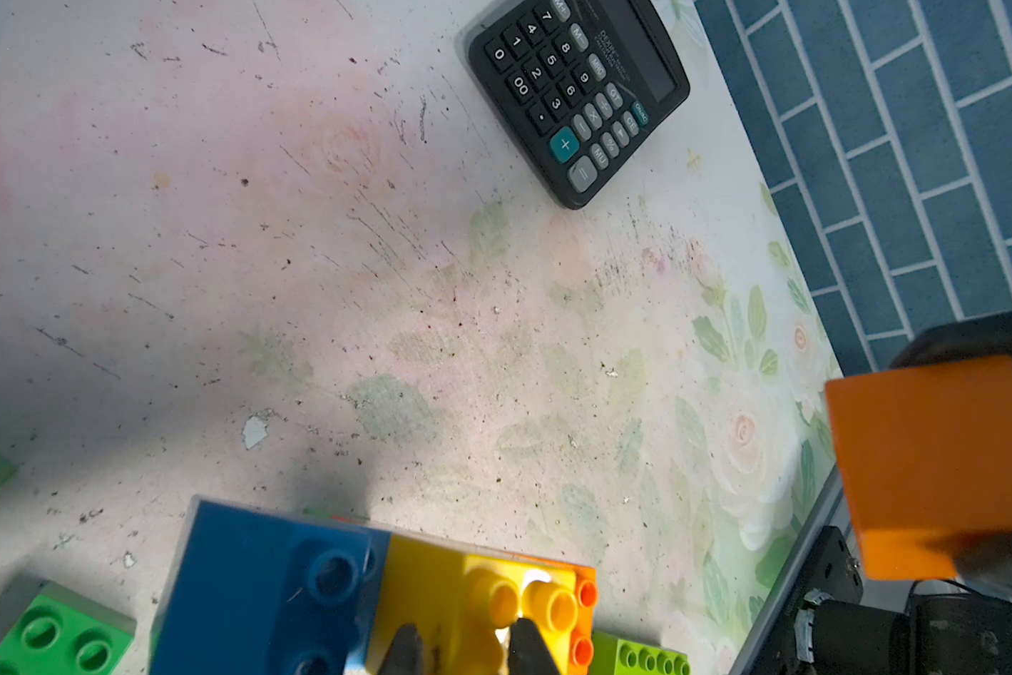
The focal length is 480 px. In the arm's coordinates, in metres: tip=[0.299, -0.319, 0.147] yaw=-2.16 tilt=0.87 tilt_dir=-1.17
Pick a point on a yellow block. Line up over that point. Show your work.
Yellow block: at (454, 590)
Going straight down, the gripper lands at: (465, 628)
Offset right in the image: about -0.006 m
Offset up in the image: about 0.008 m
Image right, in the arm's axes = (cos(yaw), sin(yaw)) = (cos(-2.16), sin(-2.16)) = (-0.556, -0.831)
Image up, in the arm's axes = (-sin(yaw), cos(yaw)) = (0.831, -0.556)
Move = offset right * image right + offset up * image up = -0.006 * (-0.556, -0.831) + 0.008 * (0.831, -0.556) = (0.010, 0.001) m
Target = tip + move = (0.299, -0.319) + (0.010, 0.001) = (0.309, -0.318) m
Length of the move = sqrt(0.010^2 + 0.001^2) = 0.010 m
Lined up before the move (within 0.02 m)? 0.010 < 0.02, so yes
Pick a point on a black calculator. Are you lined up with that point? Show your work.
Black calculator: at (578, 67)
Going straight down, the gripper lands at: (465, 628)
Offset right in the image: about 0.156 m
Offset up in the image: about 0.275 m
Image right, in the arm's axes = (cos(yaw), sin(yaw)) = (cos(-2.16), sin(-2.16)) = (-0.556, -0.831)
Image up, in the arm's axes = (-sin(yaw), cos(yaw)) = (0.831, -0.556)
Move = offset right * image right + offset up * image up = 0.156 * (-0.556, -0.831) + 0.275 * (0.831, -0.556) = (0.142, -0.283) m
Target = tip + move = (0.299, -0.319) + (0.142, -0.283) = (0.441, -0.602) m
Length of the move = sqrt(0.142^2 + (-0.283)^2) = 0.317 m
Lined up (within 0.02 m)? 0.317 >= 0.02, so no
